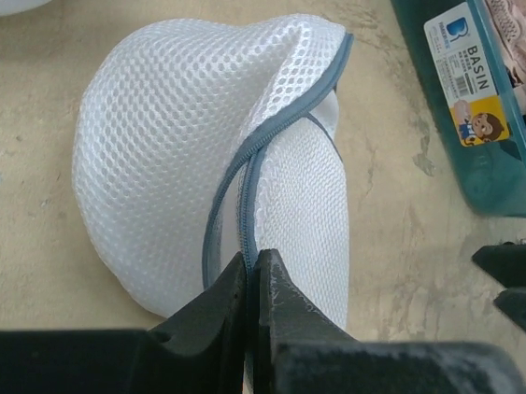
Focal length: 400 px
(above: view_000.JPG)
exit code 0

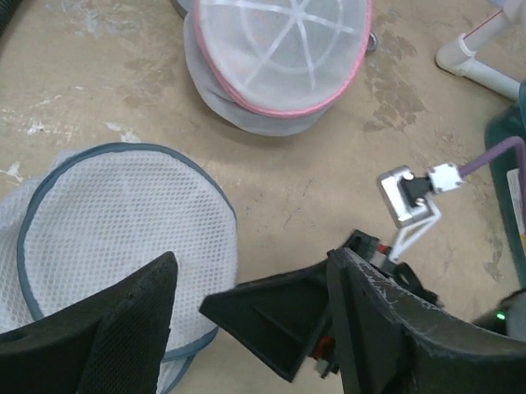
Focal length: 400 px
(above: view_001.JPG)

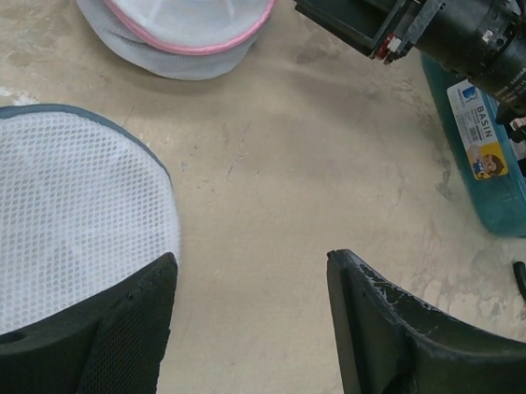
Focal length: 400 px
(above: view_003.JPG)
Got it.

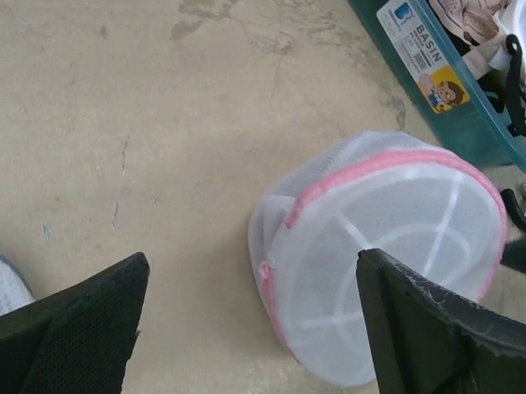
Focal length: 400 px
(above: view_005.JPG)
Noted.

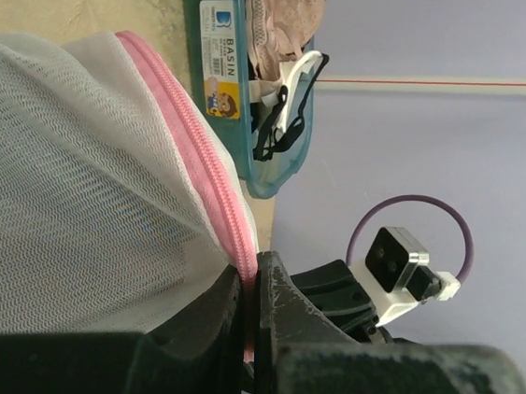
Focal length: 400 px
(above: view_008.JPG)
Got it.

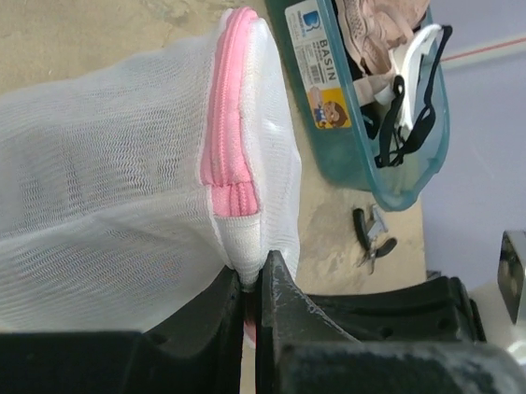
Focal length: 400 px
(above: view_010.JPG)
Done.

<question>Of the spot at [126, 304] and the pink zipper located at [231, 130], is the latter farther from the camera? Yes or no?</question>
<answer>no</answer>
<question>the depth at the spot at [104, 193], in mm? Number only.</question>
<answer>136</answer>
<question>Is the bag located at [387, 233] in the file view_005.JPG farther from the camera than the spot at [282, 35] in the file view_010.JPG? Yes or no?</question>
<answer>no</answer>
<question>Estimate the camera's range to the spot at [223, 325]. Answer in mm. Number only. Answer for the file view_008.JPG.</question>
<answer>84</answer>
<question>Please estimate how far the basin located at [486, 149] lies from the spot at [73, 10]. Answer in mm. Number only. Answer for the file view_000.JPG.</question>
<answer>350</answer>
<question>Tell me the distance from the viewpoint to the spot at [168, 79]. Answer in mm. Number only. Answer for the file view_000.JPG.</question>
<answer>161</answer>
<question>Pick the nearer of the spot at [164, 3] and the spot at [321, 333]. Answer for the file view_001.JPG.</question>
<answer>spot at [321, 333]</answer>
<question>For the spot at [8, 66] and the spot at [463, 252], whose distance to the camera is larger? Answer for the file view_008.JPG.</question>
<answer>spot at [463, 252]</answer>
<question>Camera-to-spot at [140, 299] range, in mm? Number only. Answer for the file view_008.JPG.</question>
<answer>149</answer>
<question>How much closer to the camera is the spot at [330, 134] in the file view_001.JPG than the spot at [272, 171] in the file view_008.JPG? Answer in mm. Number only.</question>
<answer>126</answer>
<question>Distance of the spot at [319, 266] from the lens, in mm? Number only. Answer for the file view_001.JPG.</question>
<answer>252</answer>
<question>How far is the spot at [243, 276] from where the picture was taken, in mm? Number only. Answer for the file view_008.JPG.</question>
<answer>119</answer>
